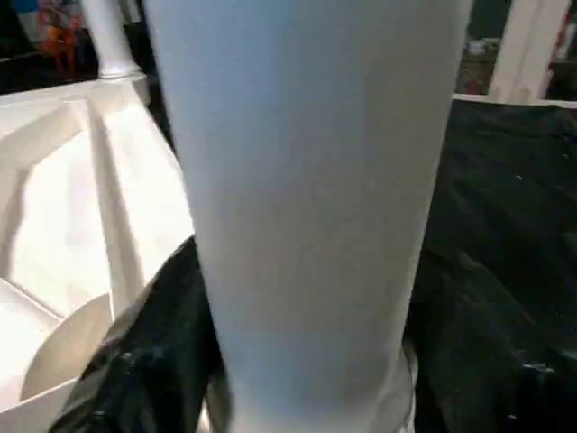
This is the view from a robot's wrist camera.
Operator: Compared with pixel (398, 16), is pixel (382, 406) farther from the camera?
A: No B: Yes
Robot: B
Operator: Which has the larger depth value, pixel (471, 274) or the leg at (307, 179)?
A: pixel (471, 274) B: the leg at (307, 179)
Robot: A
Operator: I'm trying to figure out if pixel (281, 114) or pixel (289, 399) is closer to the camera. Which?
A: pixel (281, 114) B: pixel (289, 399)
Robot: A
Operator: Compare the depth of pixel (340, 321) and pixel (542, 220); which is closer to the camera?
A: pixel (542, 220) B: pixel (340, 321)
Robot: B
